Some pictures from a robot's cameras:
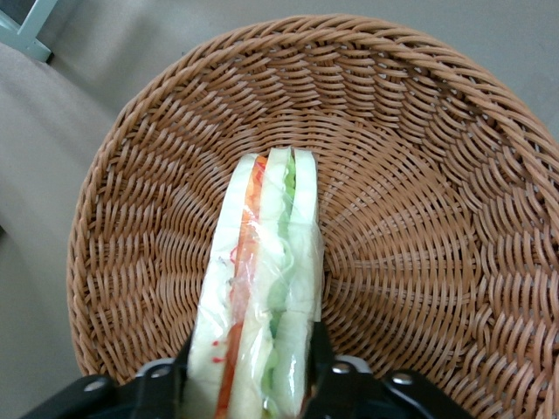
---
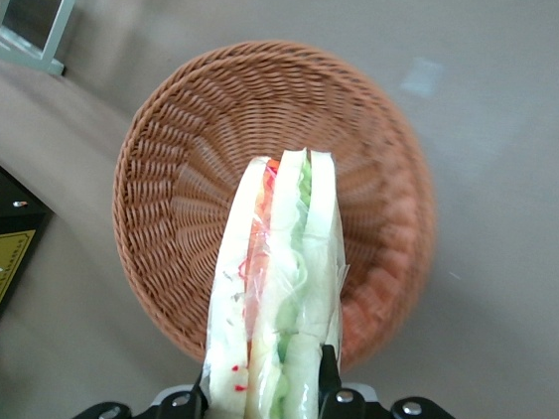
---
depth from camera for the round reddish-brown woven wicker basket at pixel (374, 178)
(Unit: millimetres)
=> 339 millimetres.
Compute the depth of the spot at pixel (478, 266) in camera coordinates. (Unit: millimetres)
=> 331 millimetres.
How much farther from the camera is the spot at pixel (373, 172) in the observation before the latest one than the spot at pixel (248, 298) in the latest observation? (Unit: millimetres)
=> 63 millimetres.
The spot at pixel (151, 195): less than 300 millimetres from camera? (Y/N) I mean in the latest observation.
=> N.
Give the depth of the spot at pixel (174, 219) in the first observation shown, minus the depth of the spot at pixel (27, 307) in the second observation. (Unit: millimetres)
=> -251 millimetres.
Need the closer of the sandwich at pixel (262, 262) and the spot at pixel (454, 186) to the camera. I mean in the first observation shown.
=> The sandwich at pixel (262, 262).
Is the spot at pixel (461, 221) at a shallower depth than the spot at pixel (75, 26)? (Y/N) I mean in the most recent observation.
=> Y.
